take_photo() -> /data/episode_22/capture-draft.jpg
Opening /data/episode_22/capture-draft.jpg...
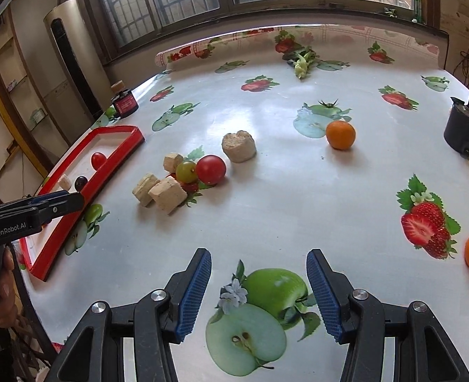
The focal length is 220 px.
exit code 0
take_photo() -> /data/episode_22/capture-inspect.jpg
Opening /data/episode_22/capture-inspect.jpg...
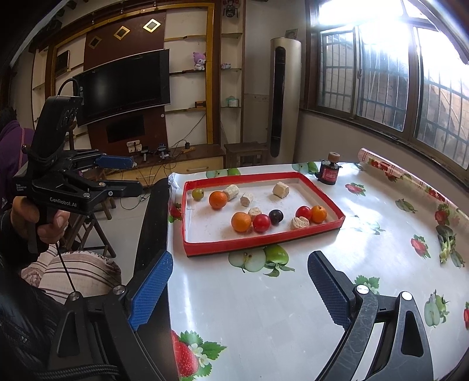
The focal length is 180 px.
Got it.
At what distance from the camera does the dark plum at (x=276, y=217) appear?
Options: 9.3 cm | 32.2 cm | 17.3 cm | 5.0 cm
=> 32.2 cm
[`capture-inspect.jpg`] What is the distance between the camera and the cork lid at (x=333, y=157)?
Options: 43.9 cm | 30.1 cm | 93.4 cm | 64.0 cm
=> 43.9 cm
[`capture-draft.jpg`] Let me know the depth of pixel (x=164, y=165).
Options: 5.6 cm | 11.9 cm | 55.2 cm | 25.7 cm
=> 25.7 cm
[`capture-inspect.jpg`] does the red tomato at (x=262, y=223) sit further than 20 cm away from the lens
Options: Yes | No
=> Yes
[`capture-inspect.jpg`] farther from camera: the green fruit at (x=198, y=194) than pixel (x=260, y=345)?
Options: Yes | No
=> Yes
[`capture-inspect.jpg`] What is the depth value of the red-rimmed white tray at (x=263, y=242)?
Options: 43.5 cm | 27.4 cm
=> 27.4 cm
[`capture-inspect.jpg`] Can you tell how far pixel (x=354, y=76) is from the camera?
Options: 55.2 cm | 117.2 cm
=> 117.2 cm
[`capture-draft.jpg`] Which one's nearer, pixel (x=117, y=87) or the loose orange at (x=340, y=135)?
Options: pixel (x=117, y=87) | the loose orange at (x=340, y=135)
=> the loose orange at (x=340, y=135)
